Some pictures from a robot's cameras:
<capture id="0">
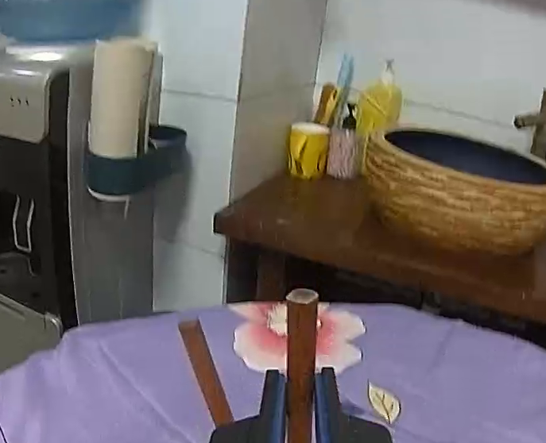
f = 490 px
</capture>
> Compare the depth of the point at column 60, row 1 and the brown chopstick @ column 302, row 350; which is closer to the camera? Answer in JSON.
{"value": "brown chopstick @ column 302, row 350"}
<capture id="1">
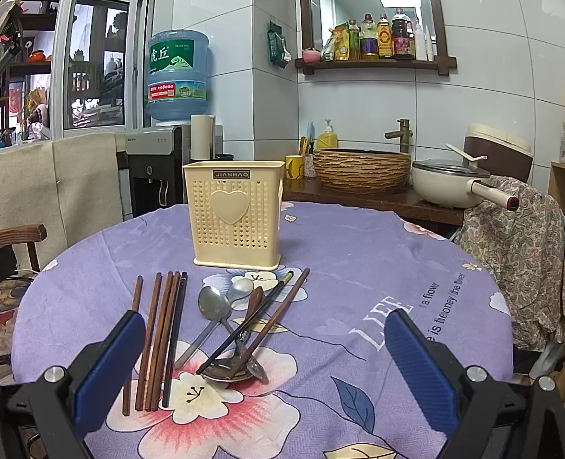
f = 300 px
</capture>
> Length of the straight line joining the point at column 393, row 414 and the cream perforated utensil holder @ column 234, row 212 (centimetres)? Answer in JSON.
{"value_cm": 32.7}
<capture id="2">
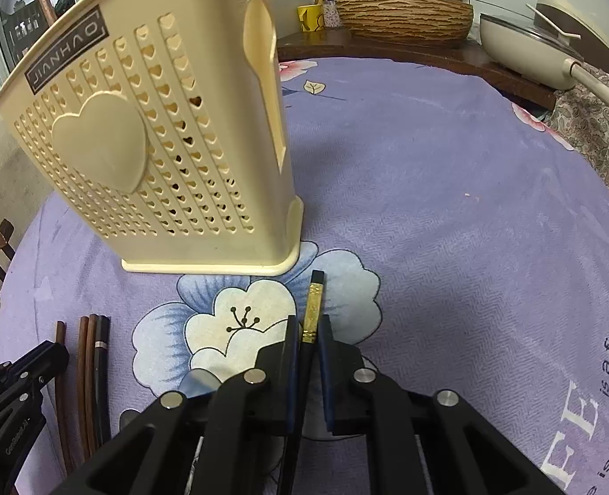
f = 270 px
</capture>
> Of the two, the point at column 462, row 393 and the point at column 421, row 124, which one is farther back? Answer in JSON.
{"value": "point at column 421, row 124"}
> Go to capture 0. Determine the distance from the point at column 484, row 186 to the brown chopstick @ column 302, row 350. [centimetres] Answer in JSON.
{"value_cm": 65.0}
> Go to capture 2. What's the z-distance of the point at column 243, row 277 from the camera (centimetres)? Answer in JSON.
{"value_cm": 15.4}
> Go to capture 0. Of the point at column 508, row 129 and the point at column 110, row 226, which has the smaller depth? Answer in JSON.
{"value": "point at column 110, row 226"}
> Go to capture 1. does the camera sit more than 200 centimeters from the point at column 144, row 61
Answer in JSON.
{"value": false}
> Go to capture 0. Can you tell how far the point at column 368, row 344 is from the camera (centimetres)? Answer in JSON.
{"value_cm": 52.2}
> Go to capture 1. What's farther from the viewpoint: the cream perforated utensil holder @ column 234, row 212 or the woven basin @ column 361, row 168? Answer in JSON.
{"value": "woven basin"}
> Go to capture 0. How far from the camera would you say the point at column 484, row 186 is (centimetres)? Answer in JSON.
{"value_cm": 68.0}
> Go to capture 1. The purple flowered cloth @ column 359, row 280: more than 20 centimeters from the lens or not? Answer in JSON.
{"value": true}
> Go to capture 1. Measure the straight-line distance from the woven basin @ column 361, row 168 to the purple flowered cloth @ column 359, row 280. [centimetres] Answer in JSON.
{"value_cm": 63.7}
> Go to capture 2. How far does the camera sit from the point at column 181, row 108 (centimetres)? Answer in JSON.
{"value_cm": 7.2}
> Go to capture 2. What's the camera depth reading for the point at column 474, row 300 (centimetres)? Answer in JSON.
{"value_cm": 12.1}
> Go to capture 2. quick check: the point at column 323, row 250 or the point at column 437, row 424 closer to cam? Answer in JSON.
{"value": "point at column 437, row 424"}
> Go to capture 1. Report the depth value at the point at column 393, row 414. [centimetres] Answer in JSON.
{"value_cm": 18.5}
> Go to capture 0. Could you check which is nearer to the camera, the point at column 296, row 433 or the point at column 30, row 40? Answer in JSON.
{"value": "point at column 296, row 433"}
